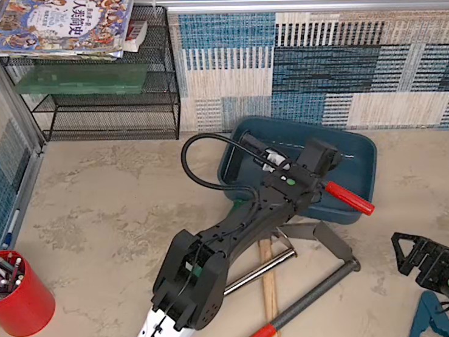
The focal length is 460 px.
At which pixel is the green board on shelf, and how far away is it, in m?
(42, 78), 1.012 m
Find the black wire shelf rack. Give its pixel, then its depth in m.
(145, 115), 1.216 m
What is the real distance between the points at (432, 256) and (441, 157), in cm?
59.3
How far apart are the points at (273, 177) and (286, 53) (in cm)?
40.7
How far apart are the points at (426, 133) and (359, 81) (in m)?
0.264
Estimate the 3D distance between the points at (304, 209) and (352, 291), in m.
0.252
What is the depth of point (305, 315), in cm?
91.0
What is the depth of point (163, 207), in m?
1.089
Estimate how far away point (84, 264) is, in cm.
102.5
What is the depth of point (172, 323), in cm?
66.7
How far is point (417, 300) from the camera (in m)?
0.930
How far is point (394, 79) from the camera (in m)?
1.157
